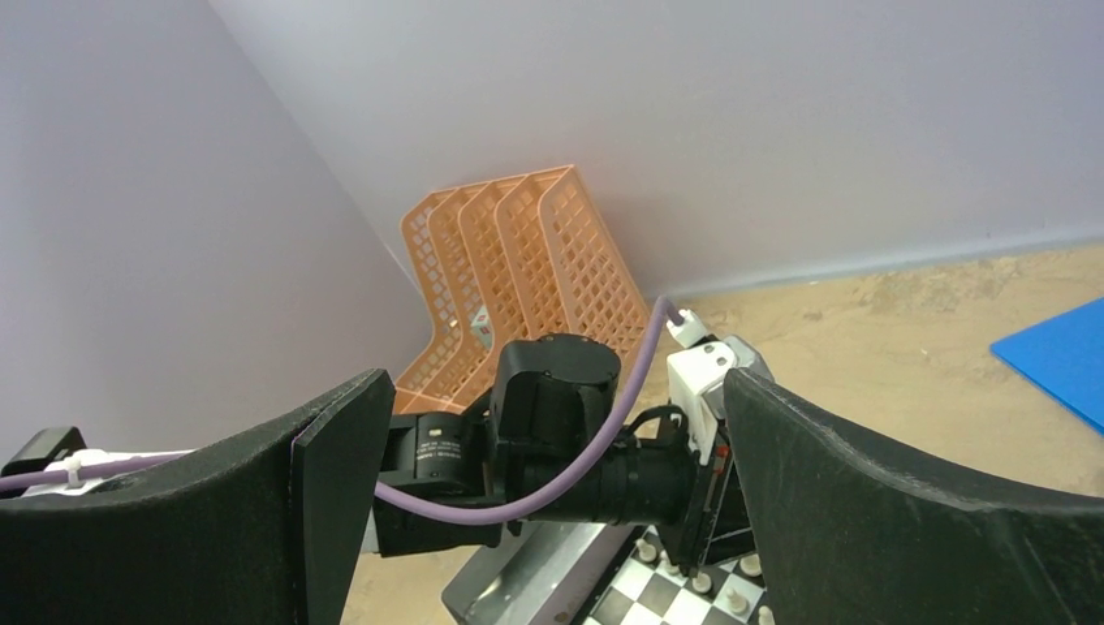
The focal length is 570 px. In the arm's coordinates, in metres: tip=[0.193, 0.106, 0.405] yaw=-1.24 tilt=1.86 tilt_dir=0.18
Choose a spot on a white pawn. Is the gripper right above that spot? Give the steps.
White pawn: at (646, 550)
Going straight down, the gripper lands: below the image
Offset right in the image ≈ -0.098 m
Offset up in the image ≈ 0.217 m
Image right, in the arm's axes = (cos(yaw), sin(yaw)) = (cos(-1.24), sin(-1.24)) = (0.325, -0.946)
Image up, in the arm's axes = (-sin(yaw), cos(yaw)) = (0.946, 0.325)
Move = offset right * image right + offset up * image up = -0.098 * (0.325, -0.946) + 0.217 * (0.946, 0.325) = (0.173, 0.163) m
New position = tip + move = (0.193, 0.106) + (0.173, 0.163) = (0.366, 0.269) m
Length of the move = sqrt(0.173^2 + 0.163^2) = 0.238 m
Lined up (within 0.02 m)? 0.238 >= 0.02, so no
